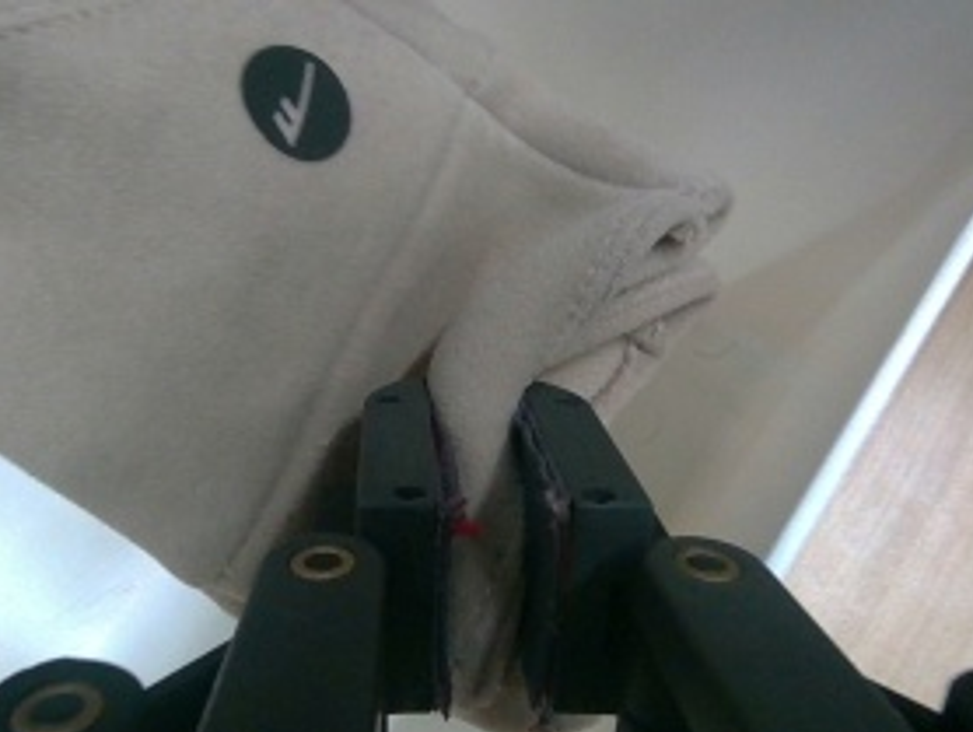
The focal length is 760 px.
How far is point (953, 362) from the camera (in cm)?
18.5
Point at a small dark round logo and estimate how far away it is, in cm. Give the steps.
Pixel: (299, 110)
Endpoints: (252, 58), (339, 145)
Size in the image = √((339 - 252)² + (145 - 58)²) = 123 px
Physical size ≈ 2.1 cm
Distance from the camera = focal length × physical size / size in the image = 760 × 2.1 / 123 = 13.0 cm
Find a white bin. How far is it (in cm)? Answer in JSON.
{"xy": [876, 113], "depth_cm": 21.0}
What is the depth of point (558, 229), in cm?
13.0
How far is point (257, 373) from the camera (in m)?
0.117
